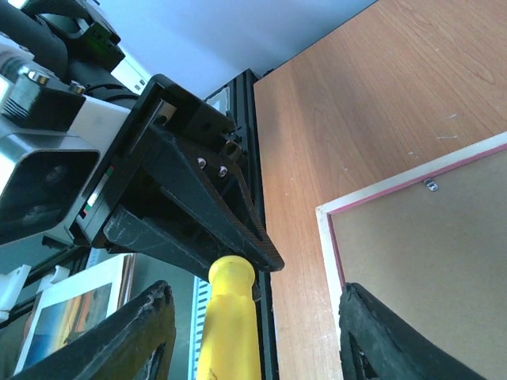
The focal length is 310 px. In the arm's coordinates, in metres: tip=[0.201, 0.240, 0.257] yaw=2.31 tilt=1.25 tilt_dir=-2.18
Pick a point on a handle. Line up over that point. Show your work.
Handle: pixel (230, 317)
Spot straight below the gripper: below the image
Offset right in the image ≈ -0.008 m
Offset up in the image ≈ -0.006 m (measured in the arm's xy plane; from this camera angle, the point appears above the landing spot)
Image right, in the arm's axes = (cos(yaw), sin(yaw)) = (cos(2.31), sin(2.31)) = (-0.674, 0.739)
Image up, in the arm's axes = (-sin(yaw), cos(yaw)) = (-0.739, -0.674)
Move = offset right × image right + offset up × image up = -0.008 × (-0.674, 0.739) + (-0.006) × (-0.739, -0.674) = (0.010, -0.002) m
Goal = tip + move = (0.201, 0.240) + (0.010, -0.002) = (0.211, 0.238) m
Length of the move = √(0.010² + (-0.002)²) = 0.010 m
Lined up to begin with (within 0.02 m)? 0.010 < 0.02, so yes
